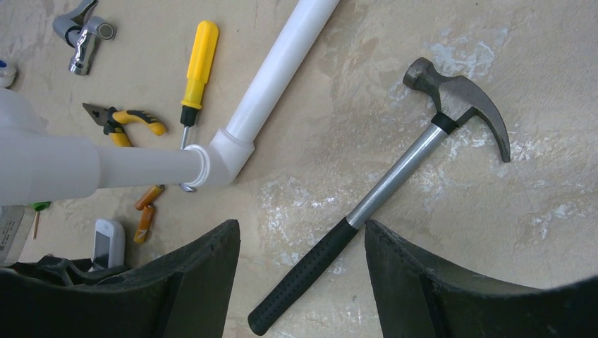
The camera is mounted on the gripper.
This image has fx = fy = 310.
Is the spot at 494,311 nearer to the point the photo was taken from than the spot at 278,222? Yes.
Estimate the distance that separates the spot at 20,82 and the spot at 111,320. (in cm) 62.3 centimetres.
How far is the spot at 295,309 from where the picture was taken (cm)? 25.0 centimetres.
